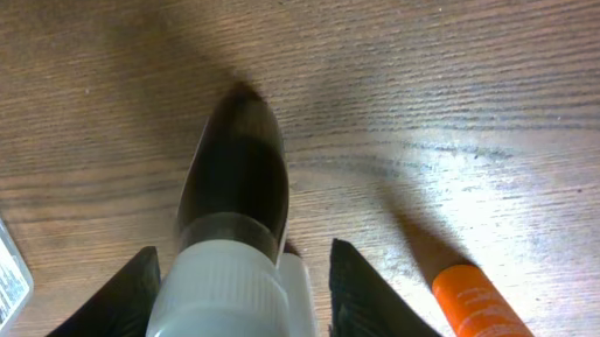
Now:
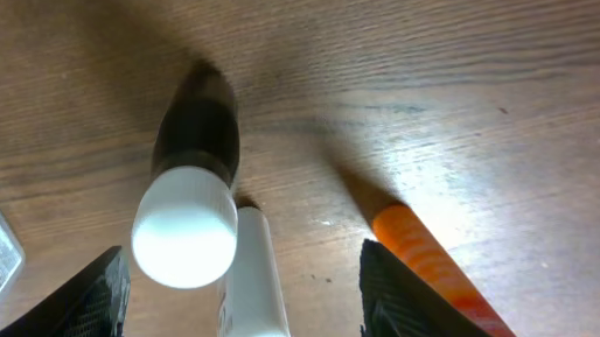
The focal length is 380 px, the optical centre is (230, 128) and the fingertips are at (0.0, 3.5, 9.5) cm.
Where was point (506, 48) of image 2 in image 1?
out of view
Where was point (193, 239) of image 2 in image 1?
out of view
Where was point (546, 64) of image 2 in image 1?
out of view
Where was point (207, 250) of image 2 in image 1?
out of view
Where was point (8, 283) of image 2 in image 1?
[12, 317]
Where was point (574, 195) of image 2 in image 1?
out of view
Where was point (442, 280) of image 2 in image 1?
out of view
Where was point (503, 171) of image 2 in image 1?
out of view
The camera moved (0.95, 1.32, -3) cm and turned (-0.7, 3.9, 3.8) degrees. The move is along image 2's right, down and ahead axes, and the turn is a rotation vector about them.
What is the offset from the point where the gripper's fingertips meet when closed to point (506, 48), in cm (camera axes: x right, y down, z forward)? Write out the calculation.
Match in image 1: out of view, so can't triangulate
Depth ≈ 20.0 cm
Right of the camera ≈ 14.7 cm
Down from the camera ≈ -4.3 cm
From the fingertips = (right, down, depth) − fingertips = (14.7, -4.3, 20.0) − (0.0, 3.5, 9.5) = (14.7, -7.8, 10.5) cm
Between the fingers? no
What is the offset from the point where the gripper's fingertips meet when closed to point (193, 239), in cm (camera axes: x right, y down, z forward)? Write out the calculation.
Match in image 1: out of view, so can't triangulate
Depth ≈ 10.4 cm
Right of the camera = (x − centre x) × depth ÷ focal length = (193 − 230) × 10.4 ÷ 380 = -1.0 cm
Down from the camera = (y − centre y) × depth ÷ focal length = (239 − 128) × 10.4 ÷ 380 = 3.0 cm
From the fingertips = (right, down, depth) − fingertips = (-1.0, 3.0, 10.4) − (0.0, 3.5, 9.5) = (-1.0, -0.5, 0.9) cm
Between the fingers? maybe
